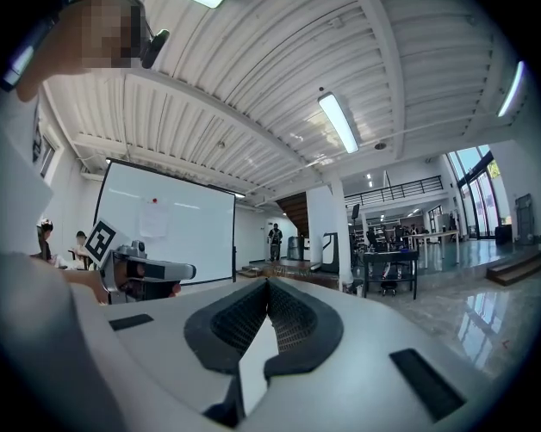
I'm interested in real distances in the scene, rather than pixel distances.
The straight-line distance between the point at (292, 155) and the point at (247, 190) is 2.21 metres.
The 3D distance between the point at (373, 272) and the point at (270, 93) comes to 3.76 metres.
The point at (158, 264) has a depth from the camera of 0.15 metres.
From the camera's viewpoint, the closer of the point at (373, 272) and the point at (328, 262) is the point at (373, 272).
